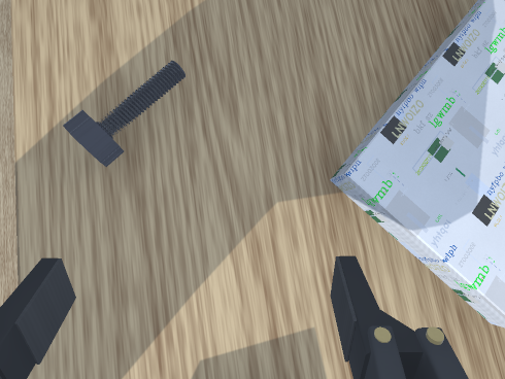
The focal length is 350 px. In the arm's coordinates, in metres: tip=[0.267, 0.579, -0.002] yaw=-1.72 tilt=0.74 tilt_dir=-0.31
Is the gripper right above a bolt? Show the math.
Bolt: at (122, 115)
Going straight down, the gripper lands at: (202, 266)
Offset right in the image ≈ -0.044 m
Offset up in the image ≈ 0.075 m
Image right, in the arm's axes = (cos(yaw), sin(yaw)) = (cos(-1.72), sin(-1.72)) = (-0.149, -0.989)
Image up, in the arm's axes = (-sin(yaw), cos(yaw)) = (0.989, -0.149)
Move = offset right × image right + offset up × image up = -0.044 × (-0.149, -0.989) + 0.075 × (0.989, -0.149) = (0.081, 0.032) m
New position = tip + move = (0.267, 0.579) + (0.081, 0.032) = (0.348, 0.611) m
Length of the move = √(0.081² + 0.032²) = 0.087 m
Lined up (within 0.02 m)? 0.087 ≥ 0.02, so no
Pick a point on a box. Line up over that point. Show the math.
Box: at (491, 145)
Going straight down, the gripper lands at: (202, 266)
Offset right in the image ≈ 0.161 m
Offset up in the image ≈ 0.066 m
Image right, in the arm's axes = (cos(yaw), sin(yaw)) = (cos(-1.72), sin(-1.72)) = (-0.149, -0.989)
Image up, in the arm's axes = (-sin(yaw), cos(yaw)) = (0.989, -0.149)
Move = offset right × image right + offset up × image up = 0.161 × (-0.149, -0.989) + 0.066 × (0.989, -0.149) = (0.041, -0.169) m
New position = tip + move = (0.267, 0.579) + (0.041, -0.169) = (0.308, 0.410) m
Length of the move = √(0.041² + (-0.169)²) = 0.174 m
Lined up to begin with (within 0.02 m)? 0.174 ≥ 0.02, so no
